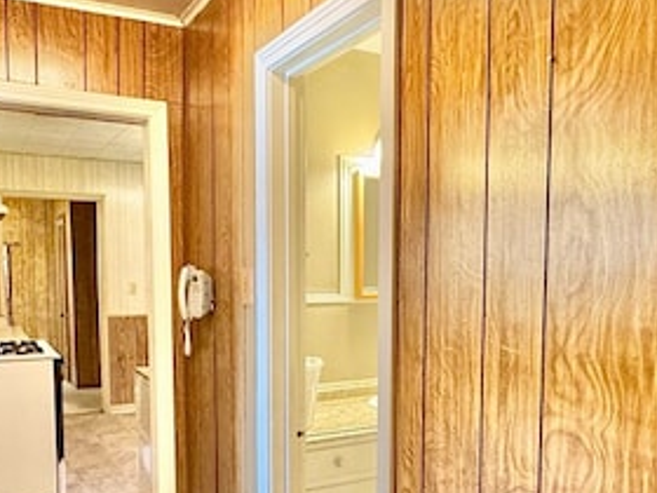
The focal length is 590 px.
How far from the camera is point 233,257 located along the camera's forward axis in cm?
218

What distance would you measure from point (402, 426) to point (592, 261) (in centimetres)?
61

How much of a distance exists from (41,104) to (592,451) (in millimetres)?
2267

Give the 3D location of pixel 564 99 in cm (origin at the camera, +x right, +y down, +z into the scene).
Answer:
(37, -23, 102)

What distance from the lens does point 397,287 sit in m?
1.38

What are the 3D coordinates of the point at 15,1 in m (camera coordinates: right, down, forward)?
(-1.24, -0.95, 2.26)

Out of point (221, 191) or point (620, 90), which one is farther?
point (221, 191)

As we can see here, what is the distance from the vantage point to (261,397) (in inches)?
77.0

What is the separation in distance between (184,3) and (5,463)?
8.95 ft

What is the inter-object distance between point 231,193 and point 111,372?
13.6 ft

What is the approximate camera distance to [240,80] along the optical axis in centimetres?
214

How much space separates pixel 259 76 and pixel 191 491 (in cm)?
179

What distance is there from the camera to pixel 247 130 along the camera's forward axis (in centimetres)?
208

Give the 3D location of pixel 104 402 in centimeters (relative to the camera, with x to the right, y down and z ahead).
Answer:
(-230, 160, 563)

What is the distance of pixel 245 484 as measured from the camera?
2.08m

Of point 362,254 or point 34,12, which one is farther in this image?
point 362,254

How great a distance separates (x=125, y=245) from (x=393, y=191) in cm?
498

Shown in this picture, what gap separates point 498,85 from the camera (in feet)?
3.75

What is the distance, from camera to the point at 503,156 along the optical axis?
3.68 ft

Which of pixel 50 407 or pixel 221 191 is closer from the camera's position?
pixel 221 191

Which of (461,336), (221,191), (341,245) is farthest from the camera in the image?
(341,245)

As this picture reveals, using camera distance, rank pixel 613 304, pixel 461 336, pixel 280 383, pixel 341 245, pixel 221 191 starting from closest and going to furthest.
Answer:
pixel 613 304 → pixel 461 336 → pixel 280 383 → pixel 221 191 → pixel 341 245

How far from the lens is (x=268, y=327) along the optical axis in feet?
6.34
